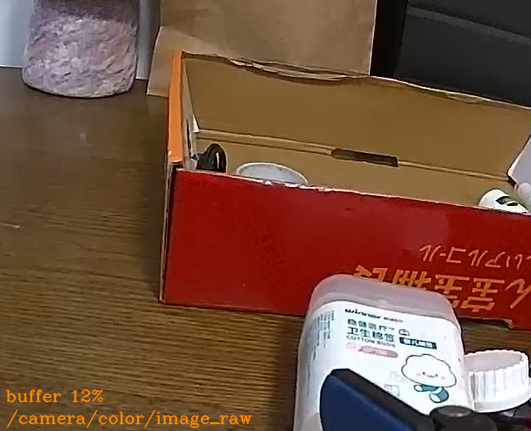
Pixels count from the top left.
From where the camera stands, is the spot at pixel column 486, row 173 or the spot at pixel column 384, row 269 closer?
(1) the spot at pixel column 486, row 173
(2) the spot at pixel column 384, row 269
(2) the spot at pixel column 384, row 269
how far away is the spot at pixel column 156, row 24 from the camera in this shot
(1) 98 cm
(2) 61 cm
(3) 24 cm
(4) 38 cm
(2) 61 cm
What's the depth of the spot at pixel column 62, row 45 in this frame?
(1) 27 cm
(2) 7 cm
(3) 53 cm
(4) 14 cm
(3) 53 cm
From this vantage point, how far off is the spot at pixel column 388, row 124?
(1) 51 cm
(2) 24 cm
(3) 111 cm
(1) 51 cm
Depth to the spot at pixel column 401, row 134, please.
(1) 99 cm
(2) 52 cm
(2) 52 cm
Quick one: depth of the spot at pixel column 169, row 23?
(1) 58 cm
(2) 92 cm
(1) 58 cm
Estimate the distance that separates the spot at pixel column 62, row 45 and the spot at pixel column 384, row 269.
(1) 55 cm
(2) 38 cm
(2) 38 cm
